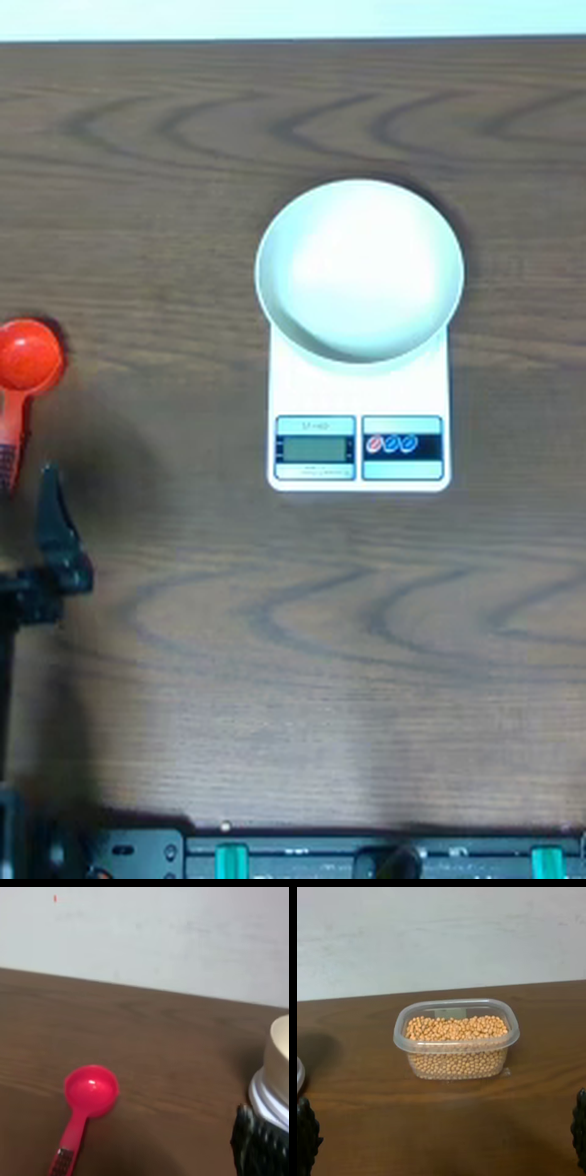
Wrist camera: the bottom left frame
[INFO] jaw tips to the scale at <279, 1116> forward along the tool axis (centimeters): 15.7
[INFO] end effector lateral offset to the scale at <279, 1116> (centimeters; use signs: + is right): +19.4
